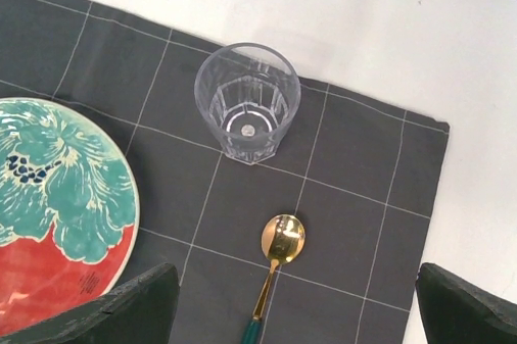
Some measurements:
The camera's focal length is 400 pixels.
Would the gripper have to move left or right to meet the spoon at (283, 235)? Left, as far as I can tell.
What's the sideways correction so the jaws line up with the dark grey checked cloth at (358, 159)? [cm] About 6.2 cm to the right, I think.
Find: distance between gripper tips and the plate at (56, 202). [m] About 0.309 m straight-line.
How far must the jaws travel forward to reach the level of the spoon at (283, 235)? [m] 0.145 m forward.
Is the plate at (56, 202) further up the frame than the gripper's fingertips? Yes.
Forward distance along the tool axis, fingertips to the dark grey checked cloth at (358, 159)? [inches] Roughly 9.0 in.
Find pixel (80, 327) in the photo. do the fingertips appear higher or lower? In the photo, the fingertips appear higher than pixel (80, 327).
